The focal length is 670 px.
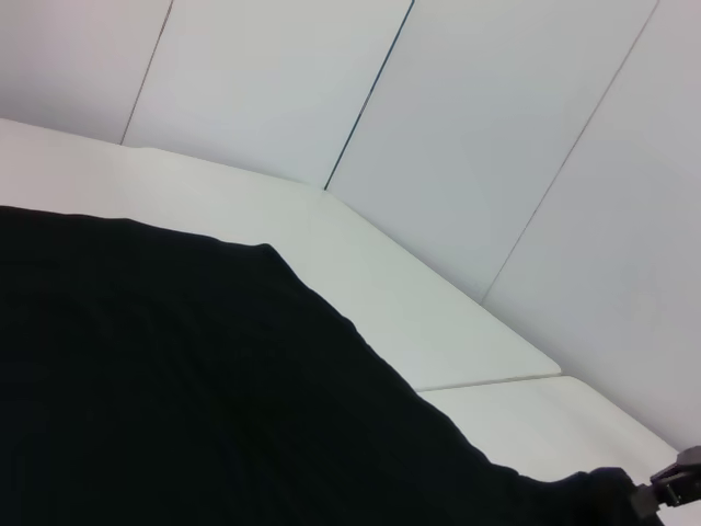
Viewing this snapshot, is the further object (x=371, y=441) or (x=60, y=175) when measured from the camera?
(x=60, y=175)

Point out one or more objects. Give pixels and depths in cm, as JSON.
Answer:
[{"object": "shirt", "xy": [164, 384], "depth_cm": 48.5}]

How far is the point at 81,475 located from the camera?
376mm

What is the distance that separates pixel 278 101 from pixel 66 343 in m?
0.72

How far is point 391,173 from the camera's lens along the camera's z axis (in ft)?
3.88

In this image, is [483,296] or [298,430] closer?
[298,430]

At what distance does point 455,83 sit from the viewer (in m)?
1.10

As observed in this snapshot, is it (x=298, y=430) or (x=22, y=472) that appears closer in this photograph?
(x=22, y=472)

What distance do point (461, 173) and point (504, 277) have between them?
0.611 feet

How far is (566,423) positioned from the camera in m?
0.78

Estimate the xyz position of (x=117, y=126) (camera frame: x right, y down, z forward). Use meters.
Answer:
(-0.329, -0.206, 0.982)

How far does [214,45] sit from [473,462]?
0.72 m

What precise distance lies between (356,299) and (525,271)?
0.33 m

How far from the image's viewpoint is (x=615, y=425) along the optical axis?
84.5 centimetres

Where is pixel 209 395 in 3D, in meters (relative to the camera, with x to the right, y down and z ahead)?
(-0.099, 0.095, 0.497)

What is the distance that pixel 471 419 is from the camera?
671mm

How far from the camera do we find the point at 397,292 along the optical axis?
0.93 meters

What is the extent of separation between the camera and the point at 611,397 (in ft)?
3.05
